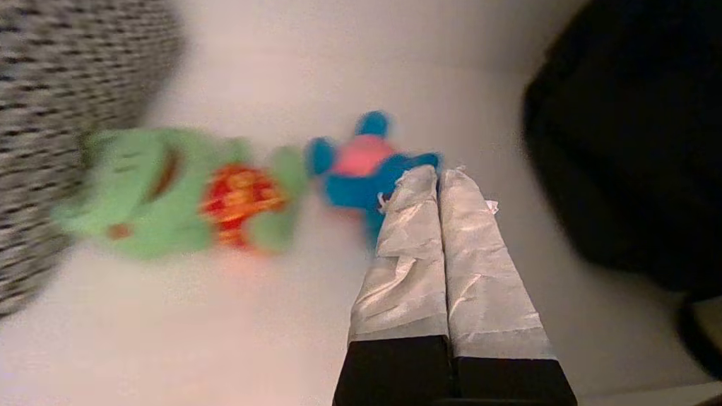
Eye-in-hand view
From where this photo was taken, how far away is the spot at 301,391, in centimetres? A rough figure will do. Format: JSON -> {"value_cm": 35}
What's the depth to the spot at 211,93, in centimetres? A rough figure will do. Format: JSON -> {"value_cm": 56}
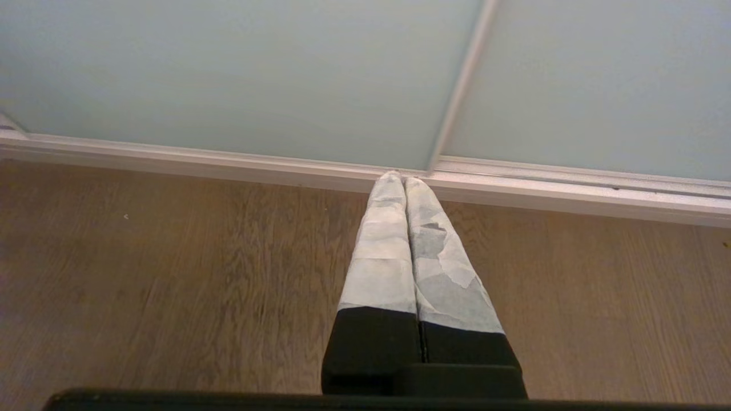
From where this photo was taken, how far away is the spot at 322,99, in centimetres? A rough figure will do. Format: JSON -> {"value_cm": 56}
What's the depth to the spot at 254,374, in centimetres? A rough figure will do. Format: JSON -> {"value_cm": 62}
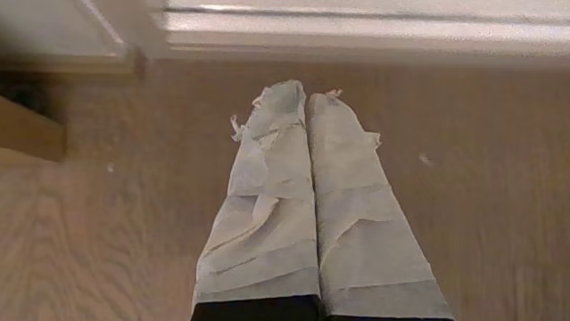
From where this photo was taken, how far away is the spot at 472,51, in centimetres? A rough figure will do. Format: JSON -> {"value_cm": 63}
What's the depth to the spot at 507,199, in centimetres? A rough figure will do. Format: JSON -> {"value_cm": 65}
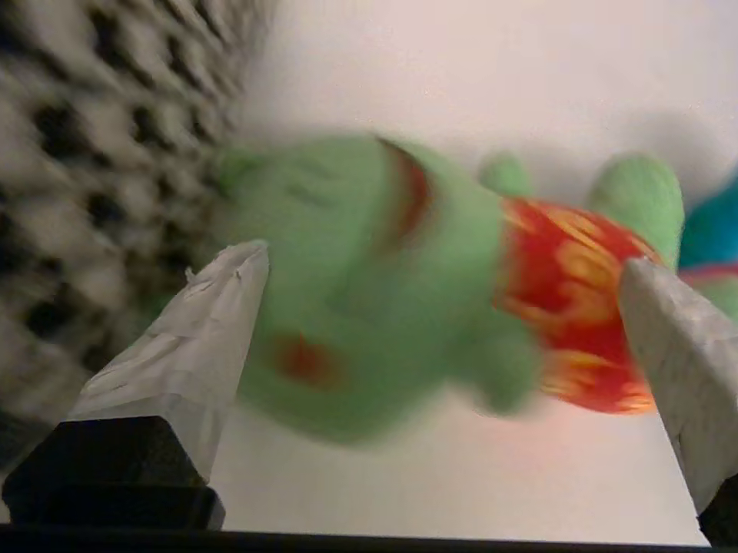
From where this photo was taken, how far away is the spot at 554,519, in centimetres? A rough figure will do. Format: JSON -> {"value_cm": 17}
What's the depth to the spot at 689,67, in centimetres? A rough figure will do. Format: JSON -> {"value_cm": 32}
